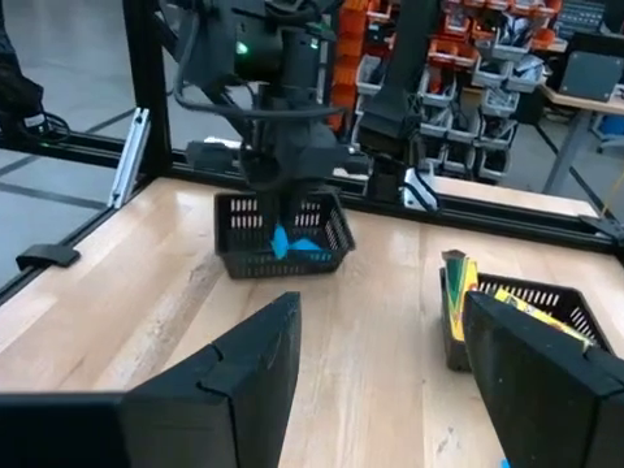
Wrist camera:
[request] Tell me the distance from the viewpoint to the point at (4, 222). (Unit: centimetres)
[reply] ~195.1 cm
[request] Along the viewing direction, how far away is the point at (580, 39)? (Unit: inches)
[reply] ~76.8 in
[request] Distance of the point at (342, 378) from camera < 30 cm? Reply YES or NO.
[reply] NO
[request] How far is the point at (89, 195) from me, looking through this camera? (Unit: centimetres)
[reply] ~221.5 cm
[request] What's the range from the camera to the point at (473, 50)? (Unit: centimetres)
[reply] ~222.5 cm
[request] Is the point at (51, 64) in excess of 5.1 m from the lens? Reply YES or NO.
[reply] NO
